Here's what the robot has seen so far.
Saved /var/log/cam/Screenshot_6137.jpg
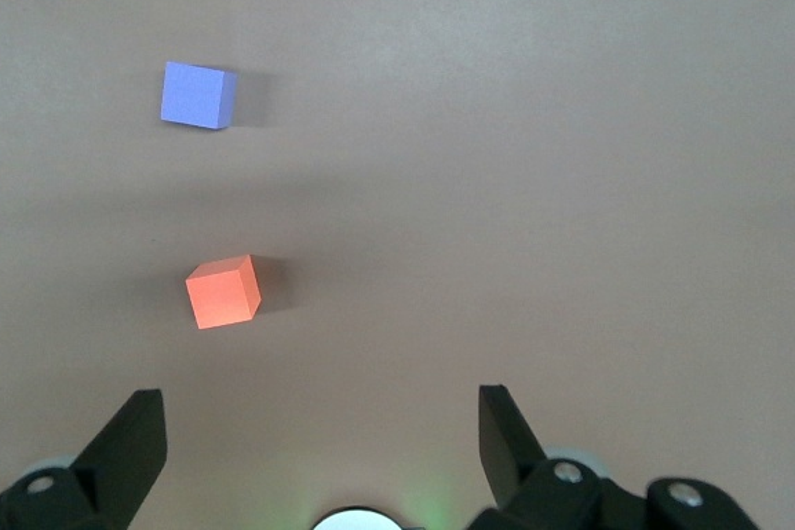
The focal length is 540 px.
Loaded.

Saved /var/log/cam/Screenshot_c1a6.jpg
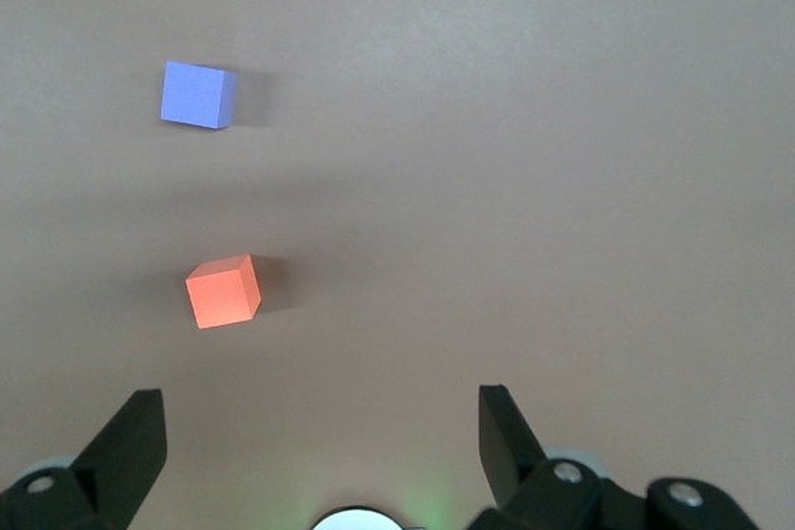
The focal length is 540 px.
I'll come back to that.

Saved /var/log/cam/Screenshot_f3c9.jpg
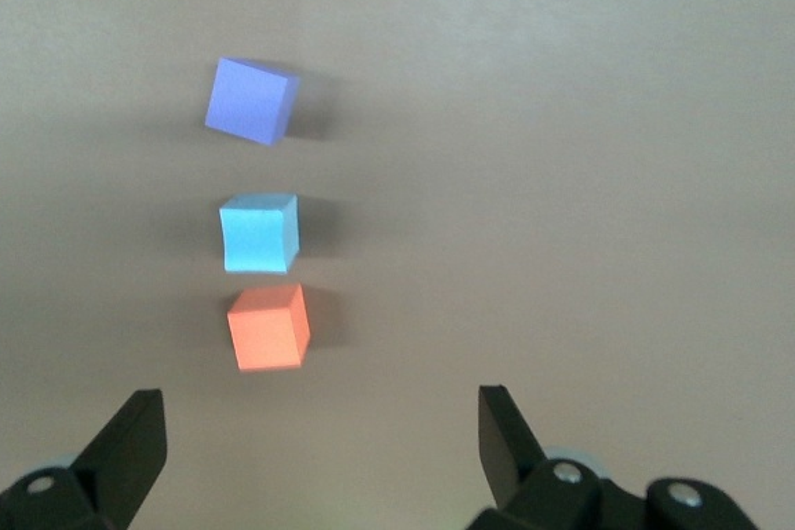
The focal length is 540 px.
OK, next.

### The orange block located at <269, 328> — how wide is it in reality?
Somewhere near 0.085 metres.

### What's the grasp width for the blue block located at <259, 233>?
The blue block located at <259, 233>: about 0.076 metres.

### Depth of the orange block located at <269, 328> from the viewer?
Roughly 0.520 metres from the viewpoint.

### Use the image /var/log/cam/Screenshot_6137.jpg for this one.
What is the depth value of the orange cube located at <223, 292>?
The orange cube located at <223, 292> sits about 0.597 metres away.

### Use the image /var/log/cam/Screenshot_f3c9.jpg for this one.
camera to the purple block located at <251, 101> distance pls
Estimated at 0.472 metres.

